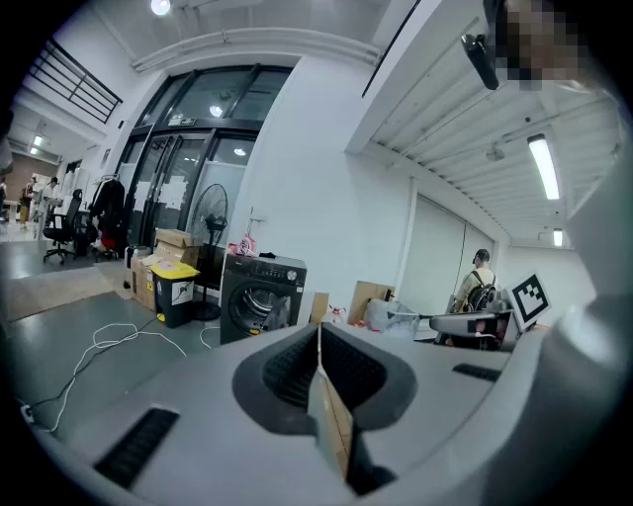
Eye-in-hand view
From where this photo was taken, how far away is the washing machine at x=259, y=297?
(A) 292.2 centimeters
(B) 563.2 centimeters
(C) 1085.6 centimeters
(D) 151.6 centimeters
(D)
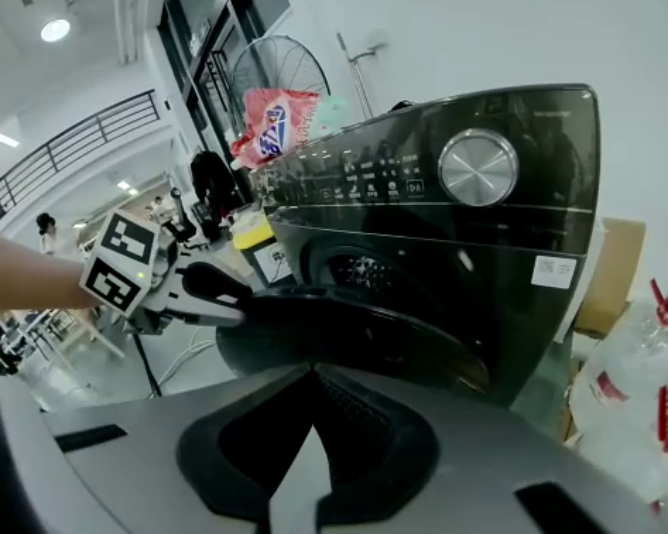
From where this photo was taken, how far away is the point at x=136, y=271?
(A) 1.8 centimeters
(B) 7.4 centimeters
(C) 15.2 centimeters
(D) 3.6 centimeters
(C)
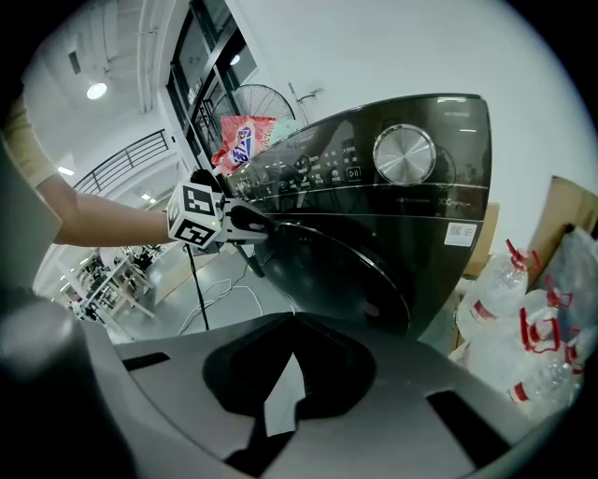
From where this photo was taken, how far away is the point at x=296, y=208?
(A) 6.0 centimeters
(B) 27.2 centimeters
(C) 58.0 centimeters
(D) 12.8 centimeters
(B)
